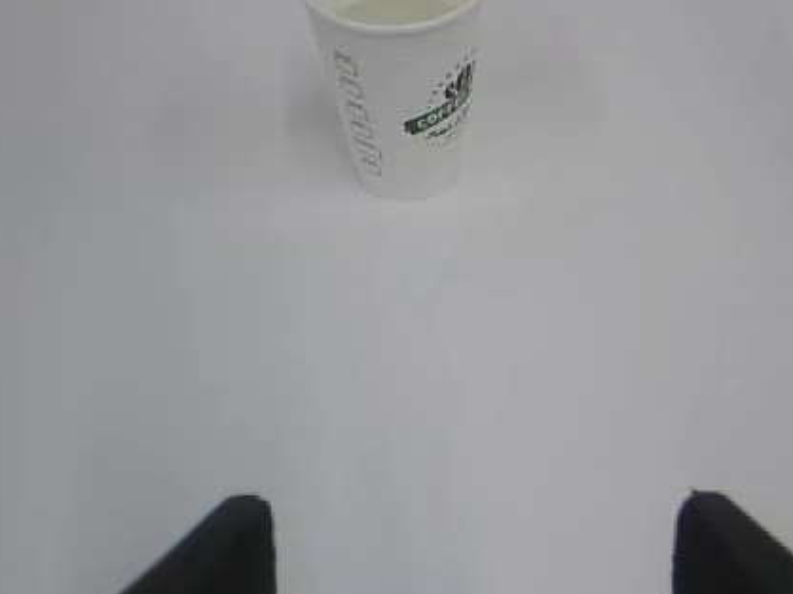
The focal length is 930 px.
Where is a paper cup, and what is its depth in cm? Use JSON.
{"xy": [395, 54], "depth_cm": 40.2}
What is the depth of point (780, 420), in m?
0.405
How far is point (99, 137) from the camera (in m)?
0.521
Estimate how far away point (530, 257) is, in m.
0.466
